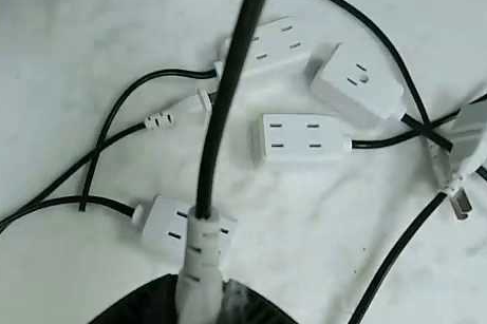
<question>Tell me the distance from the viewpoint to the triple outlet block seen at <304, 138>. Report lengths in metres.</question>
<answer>0.280</answer>
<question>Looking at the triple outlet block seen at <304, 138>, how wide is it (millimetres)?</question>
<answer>31</answer>
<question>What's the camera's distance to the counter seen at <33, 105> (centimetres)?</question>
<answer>27.8</answer>
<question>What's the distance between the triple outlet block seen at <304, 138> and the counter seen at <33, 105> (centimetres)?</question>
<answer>15.9</answer>
